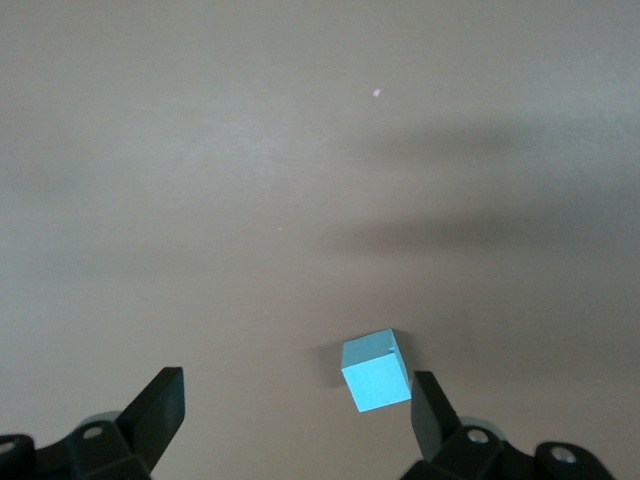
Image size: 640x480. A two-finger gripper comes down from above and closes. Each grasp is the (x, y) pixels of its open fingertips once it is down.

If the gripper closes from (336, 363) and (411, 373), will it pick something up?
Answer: Yes

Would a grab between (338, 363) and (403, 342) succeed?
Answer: Yes

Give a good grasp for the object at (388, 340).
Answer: [[342, 382], [410, 352]]

